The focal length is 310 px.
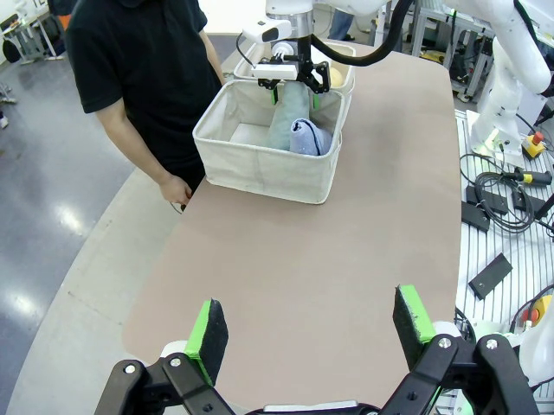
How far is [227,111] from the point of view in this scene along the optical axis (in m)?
0.719

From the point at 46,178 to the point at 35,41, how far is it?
2943mm

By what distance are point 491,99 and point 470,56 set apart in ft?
6.062

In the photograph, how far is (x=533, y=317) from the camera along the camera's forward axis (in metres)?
0.567

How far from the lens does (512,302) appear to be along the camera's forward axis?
0.637m

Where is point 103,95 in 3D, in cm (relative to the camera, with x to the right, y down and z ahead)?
(-38.8, -26.0, 59.9)

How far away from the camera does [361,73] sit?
0.924m

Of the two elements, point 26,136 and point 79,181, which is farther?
point 26,136

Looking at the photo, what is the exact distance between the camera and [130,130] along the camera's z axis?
2.361 ft

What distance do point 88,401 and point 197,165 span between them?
4.238 ft

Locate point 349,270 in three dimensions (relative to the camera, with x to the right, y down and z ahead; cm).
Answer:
(13.9, 11.2, 57.9)

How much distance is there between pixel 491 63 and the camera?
5.965ft

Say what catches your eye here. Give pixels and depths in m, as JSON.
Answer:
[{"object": "person", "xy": [148, 78], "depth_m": 0.661}]

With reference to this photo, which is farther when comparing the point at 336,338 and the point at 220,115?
the point at 220,115

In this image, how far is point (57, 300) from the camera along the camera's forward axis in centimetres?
144.3

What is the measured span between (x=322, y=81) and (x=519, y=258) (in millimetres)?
732

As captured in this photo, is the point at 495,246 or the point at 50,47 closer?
the point at 495,246

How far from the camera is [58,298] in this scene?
4.755 feet
